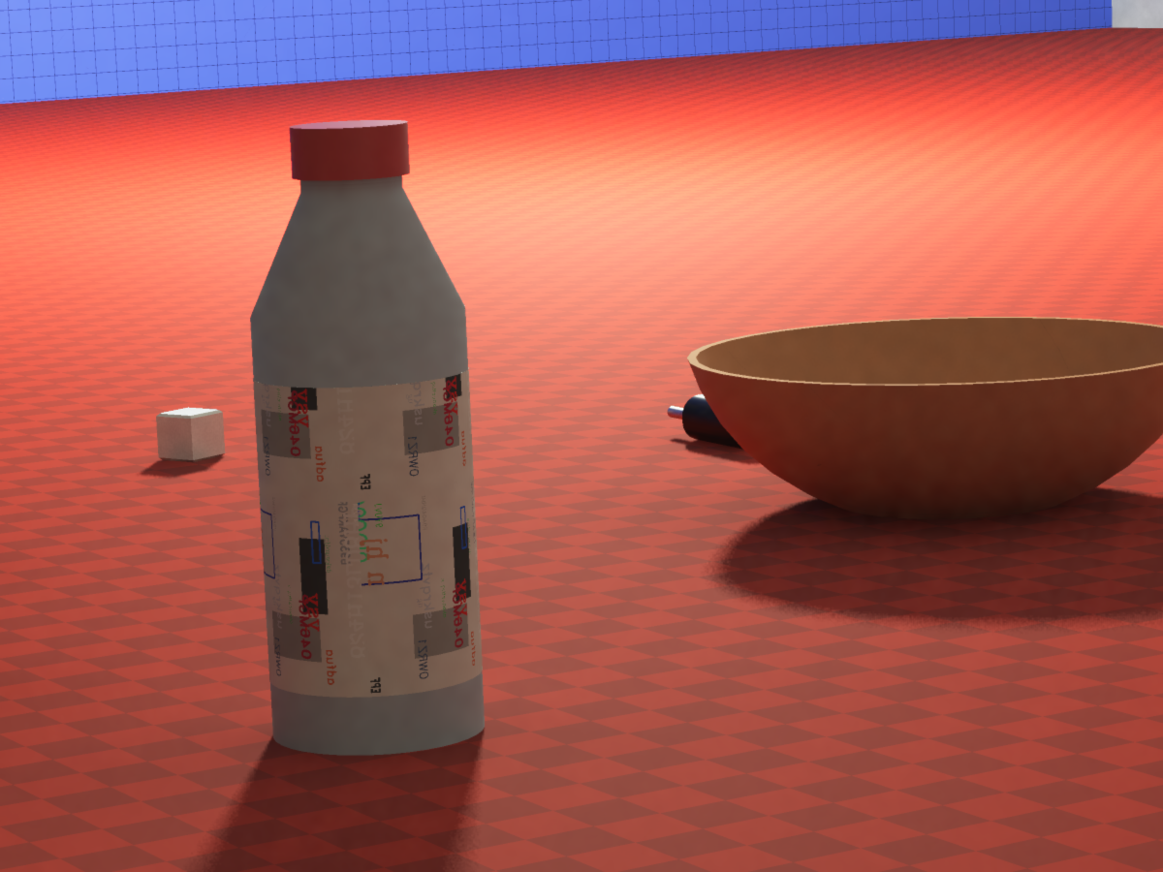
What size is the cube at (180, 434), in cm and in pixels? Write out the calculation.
Real size ~ 2.6 cm
Endpoints: (157, 436), (222, 433)
Size in the image = sqrt((222 - 157)**2 + (436 - 433)**2) = 65 px
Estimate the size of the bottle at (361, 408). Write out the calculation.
Real size ~ 15.9 cm
Endpoints: (347, 121), (380, 754)
Size in the image = sqrt((380 - 347)**2 + (754 - 121)**2) = 634 px
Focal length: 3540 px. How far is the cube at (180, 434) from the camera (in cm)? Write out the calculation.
Depth = focal length * real size / size in the image = 3540 * 2.6 / 65 = 141.6 cm
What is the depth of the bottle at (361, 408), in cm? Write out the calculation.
Depth = focal length * real size / size in the image = 3540 * 15.9 / 634 = 88.8 cm
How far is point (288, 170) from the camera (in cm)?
293.0
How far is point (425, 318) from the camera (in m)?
0.882
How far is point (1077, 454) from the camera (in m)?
1.160
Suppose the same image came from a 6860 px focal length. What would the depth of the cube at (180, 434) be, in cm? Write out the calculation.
Depth = focal length * real size / size in the image = 6860 * 2.6 / 65 = 274.4 cm
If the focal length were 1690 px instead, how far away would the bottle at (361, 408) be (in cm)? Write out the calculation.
Depth = focal length * real size / size in the image = 1690 * 15.9 / 634 = 42.4 cm
